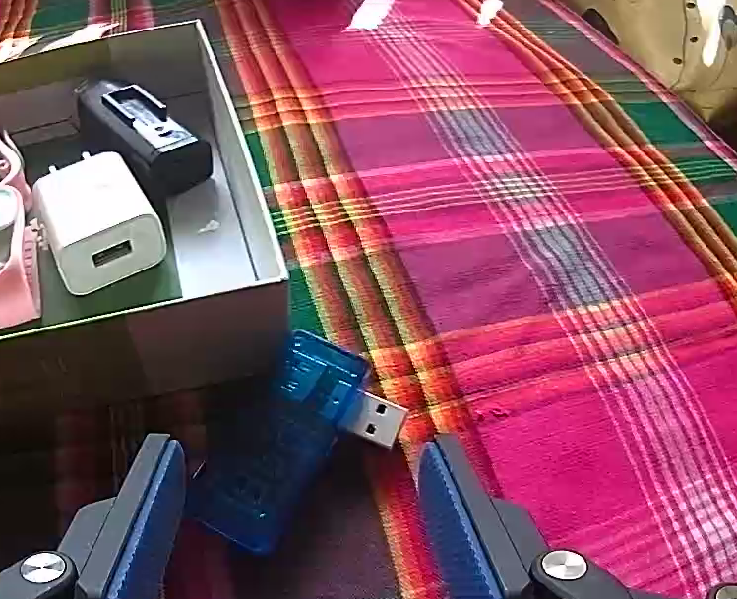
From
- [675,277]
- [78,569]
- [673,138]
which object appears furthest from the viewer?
[673,138]

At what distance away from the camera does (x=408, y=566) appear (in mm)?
129

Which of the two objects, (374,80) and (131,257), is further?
(374,80)

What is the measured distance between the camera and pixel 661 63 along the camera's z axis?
424 mm

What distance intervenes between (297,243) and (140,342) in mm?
73

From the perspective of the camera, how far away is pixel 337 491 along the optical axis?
0.460 ft

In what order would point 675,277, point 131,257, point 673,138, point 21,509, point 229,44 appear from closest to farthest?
point 21,509, point 131,257, point 675,277, point 673,138, point 229,44

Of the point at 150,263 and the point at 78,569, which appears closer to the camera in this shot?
the point at 78,569

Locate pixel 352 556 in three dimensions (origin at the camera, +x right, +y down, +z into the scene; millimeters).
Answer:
(-3, 59, 130)

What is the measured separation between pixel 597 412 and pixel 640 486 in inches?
0.96

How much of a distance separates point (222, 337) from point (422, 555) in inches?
2.74

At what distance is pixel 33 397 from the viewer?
0.130 m

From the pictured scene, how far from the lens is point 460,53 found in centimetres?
29.1

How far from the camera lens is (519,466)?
148 mm

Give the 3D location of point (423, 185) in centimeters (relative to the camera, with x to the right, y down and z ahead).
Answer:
(2.0, -4.1, 21.6)

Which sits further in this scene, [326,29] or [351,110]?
[326,29]

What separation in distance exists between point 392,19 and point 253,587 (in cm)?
29.4

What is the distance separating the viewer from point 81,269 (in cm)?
16.0

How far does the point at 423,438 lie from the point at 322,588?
0.046 metres

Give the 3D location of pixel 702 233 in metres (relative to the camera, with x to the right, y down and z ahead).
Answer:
(0.133, -0.026, 0.214)

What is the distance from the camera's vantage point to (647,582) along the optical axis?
0.128 m

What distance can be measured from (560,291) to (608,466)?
6.0 centimetres

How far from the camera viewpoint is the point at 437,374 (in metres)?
0.164
